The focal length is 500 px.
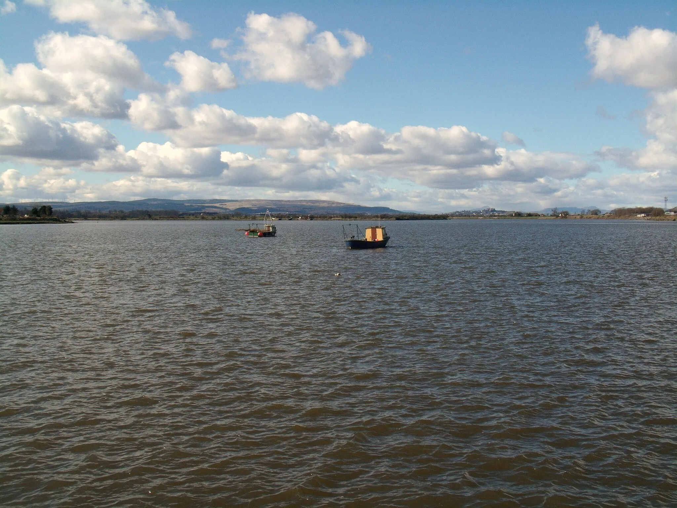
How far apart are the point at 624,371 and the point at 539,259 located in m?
41.7

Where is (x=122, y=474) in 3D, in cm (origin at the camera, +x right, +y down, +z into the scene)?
(-468, 478, 1083)

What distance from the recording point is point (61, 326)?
23.4m

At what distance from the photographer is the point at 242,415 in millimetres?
13680

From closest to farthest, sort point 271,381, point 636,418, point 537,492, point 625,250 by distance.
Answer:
point 537,492 < point 636,418 < point 271,381 < point 625,250

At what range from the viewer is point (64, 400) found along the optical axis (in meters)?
14.6

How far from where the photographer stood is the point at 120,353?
19.2 m

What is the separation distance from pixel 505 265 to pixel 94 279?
125ft

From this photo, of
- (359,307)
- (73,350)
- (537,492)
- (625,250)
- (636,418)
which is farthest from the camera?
(625,250)

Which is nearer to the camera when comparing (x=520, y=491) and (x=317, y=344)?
(x=520, y=491)

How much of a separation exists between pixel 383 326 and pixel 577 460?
42.0 ft

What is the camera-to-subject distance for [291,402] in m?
14.5

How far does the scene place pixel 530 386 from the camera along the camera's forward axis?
15.8m

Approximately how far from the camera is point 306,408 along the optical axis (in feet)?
46.3

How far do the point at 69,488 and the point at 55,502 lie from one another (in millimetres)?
465

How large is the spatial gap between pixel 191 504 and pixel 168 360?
361 inches

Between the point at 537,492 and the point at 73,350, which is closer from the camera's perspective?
the point at 537,492

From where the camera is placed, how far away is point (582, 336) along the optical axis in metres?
21.8

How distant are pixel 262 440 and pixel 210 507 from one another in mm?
2631

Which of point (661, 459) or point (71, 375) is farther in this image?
point (71, 375)

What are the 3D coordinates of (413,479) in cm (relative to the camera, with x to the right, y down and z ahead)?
(160, 483, 1073)

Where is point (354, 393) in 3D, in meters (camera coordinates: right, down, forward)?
(0.48, 4.26, 15.21)

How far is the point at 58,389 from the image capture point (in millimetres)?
15422
